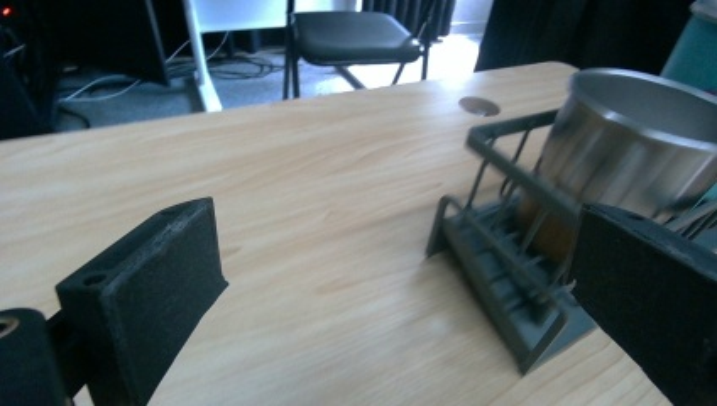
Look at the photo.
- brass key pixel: Brass key not visible
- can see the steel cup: Yep
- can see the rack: Yep
